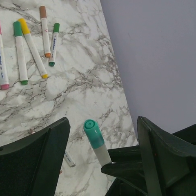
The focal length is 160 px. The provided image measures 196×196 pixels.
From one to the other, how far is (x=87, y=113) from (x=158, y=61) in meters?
0.397

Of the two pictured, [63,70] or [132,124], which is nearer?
[63,70]

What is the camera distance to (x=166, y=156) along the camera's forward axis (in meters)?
0.071

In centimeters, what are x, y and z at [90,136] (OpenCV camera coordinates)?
(-0.6, 3.3, 13.7)

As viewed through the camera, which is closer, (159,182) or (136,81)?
(159,182)

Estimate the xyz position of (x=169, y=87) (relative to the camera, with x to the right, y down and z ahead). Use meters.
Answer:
(0.301, -0.044, 0.651)

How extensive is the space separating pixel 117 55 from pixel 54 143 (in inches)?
26.52

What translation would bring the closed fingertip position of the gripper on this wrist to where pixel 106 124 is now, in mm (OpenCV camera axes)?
(22, 67, 382)

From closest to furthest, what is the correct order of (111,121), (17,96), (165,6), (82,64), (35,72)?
(17,96)
(35,72)
(82,64)
(111,121)
(165,6)

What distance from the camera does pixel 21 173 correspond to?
7.0 cm

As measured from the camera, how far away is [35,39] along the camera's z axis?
0.357 metres

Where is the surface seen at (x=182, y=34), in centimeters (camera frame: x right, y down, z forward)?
(32.6, -24.5, 59.2)

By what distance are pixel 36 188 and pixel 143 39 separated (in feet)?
2.263

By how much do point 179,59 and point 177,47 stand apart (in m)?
0.044

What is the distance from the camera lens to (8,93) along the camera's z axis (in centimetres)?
28.5

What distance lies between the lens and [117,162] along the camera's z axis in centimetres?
17.7

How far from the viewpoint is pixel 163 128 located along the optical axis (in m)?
0.697

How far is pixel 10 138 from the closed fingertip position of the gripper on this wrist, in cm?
19.9

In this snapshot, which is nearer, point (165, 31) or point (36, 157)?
point (36, 157)

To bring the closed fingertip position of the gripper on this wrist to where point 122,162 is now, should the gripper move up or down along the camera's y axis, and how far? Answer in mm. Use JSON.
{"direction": "down", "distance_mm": 51}

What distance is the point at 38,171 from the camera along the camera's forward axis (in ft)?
0.281

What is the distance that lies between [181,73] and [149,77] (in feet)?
0.421

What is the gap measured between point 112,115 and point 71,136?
0.228 metres

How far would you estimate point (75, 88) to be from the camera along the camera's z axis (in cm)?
43.7

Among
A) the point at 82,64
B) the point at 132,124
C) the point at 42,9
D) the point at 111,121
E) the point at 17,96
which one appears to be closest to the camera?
the point at 17,96

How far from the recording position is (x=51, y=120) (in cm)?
34.9

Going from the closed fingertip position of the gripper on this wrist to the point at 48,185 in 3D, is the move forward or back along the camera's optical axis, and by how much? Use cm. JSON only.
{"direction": "back", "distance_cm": 5.0}
